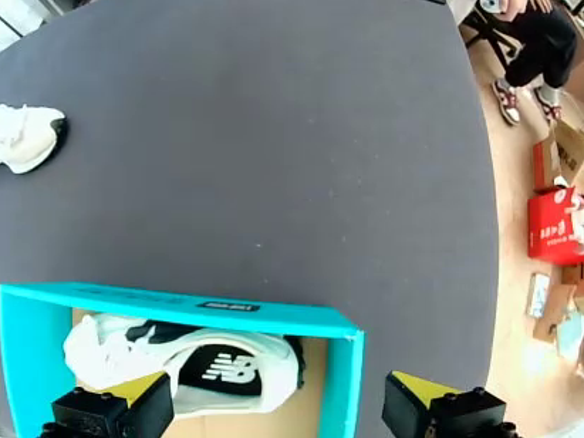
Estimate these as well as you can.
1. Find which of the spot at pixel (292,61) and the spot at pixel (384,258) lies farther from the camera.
The spot at pixel (292,61)
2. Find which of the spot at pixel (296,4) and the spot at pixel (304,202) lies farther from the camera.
The spot at pixel (296,4)
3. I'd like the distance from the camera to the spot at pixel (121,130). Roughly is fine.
15 inches
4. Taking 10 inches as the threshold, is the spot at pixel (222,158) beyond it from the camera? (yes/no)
Yes
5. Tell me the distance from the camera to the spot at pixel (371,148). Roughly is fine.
15 inches
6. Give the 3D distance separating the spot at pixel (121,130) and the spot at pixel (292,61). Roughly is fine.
11 inches
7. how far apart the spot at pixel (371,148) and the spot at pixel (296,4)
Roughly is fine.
12 inches
